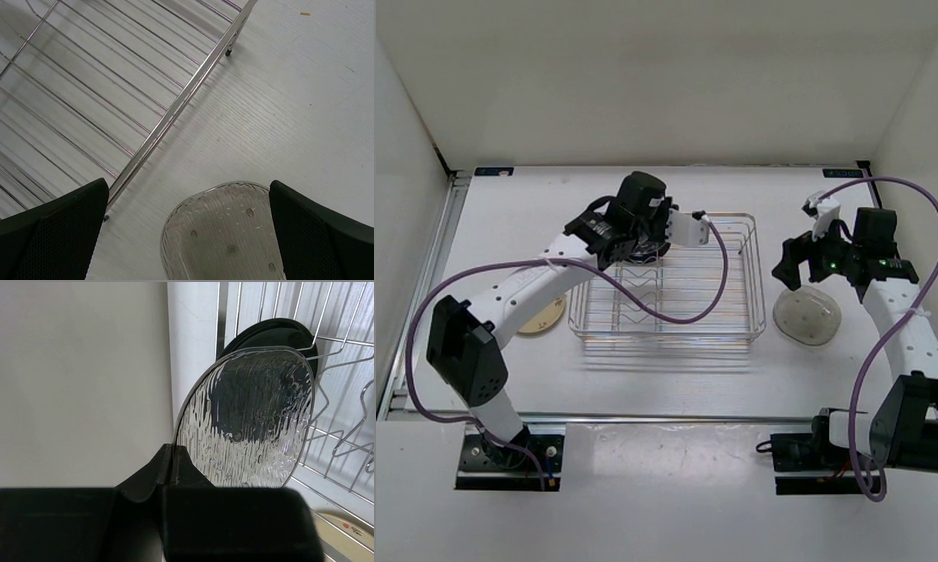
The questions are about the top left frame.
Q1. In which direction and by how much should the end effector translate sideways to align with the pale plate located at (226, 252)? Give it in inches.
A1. 1.4 in right

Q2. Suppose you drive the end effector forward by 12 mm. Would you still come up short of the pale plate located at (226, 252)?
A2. yep

